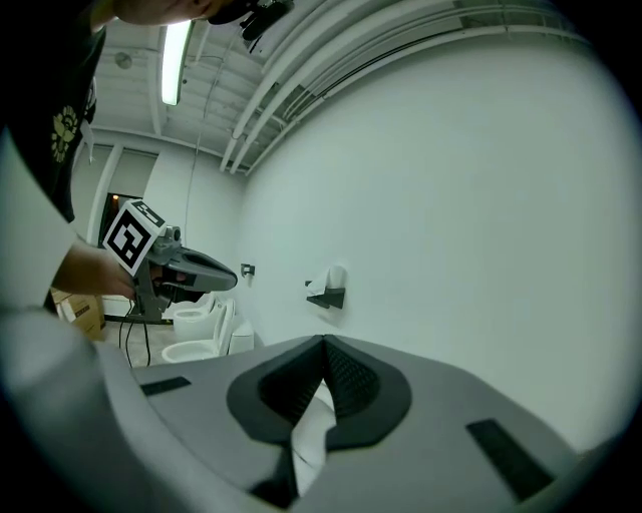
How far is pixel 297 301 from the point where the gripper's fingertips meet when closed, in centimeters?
82.0

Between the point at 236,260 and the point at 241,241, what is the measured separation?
322mm

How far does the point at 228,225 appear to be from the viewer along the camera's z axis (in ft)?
7.34

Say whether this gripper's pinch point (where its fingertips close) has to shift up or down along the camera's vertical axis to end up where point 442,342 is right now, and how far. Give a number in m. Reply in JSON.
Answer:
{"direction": "down", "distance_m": 0.197}

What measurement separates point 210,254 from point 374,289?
250.9cm

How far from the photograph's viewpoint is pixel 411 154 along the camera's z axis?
1.562 ft

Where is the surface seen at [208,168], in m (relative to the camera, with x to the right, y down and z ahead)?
(-1.881, -1.495, 1.911)

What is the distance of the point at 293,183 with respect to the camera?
3.588 feet

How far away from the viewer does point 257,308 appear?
133.7 centimetres

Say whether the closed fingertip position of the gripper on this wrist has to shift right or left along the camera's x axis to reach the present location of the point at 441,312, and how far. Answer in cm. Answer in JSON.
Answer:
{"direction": "right", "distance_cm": 36.5}

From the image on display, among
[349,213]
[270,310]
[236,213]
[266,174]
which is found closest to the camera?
[349,213]

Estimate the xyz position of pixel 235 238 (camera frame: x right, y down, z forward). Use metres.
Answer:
(-1.475, -0.353, 2.329)

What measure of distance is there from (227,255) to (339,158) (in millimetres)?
2295

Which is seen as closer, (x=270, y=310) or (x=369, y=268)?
(x=369, y=268)

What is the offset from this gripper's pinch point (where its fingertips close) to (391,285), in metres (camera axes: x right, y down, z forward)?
(0.249, 0.036, 0.401)

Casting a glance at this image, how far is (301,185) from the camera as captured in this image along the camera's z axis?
1.00 m

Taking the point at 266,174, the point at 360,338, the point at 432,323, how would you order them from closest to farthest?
1. the point at 432,323
2. the point at 360,338
3. the point at 266,174

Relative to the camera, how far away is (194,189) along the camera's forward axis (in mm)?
1821

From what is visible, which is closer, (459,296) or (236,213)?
(459,296)

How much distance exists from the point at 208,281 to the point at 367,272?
0.53 m

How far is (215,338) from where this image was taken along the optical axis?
1084 millimetres

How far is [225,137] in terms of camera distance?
5.396 ft

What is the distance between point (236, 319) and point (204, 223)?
5.861 ft

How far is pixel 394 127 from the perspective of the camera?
52.7 centimetres

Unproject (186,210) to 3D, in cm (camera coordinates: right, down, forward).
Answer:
(-208.0, -74.7, 178.1)

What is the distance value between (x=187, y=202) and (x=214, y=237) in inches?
27.74

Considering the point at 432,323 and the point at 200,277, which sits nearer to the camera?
the point at 200,277
